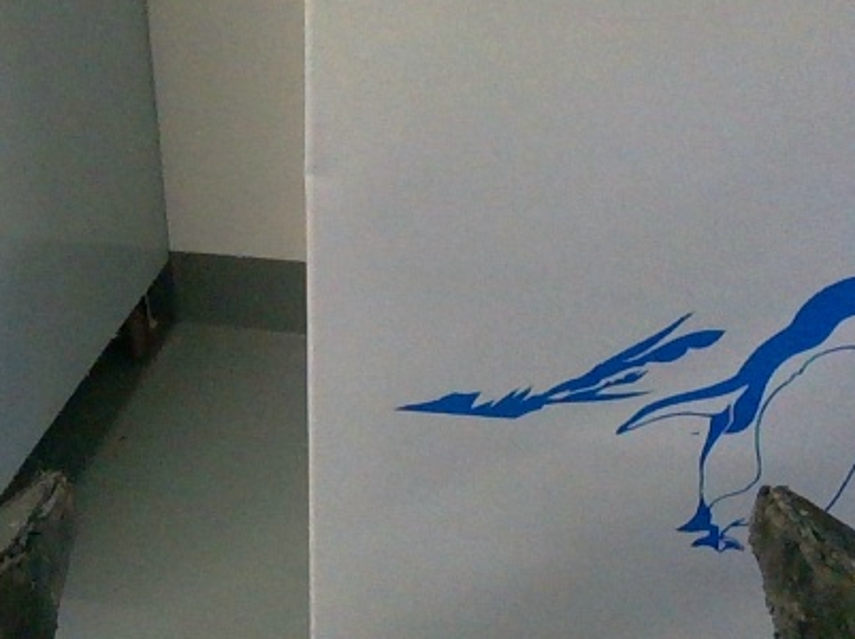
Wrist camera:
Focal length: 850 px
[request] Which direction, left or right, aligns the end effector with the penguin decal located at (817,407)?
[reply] The answer is right.
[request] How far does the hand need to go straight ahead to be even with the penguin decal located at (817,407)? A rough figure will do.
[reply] 0.17 metres from the fingertips.
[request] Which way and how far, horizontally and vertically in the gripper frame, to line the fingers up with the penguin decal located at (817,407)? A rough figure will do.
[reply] Move the gripper 0.16 metres to the right and 0.10 metres down.
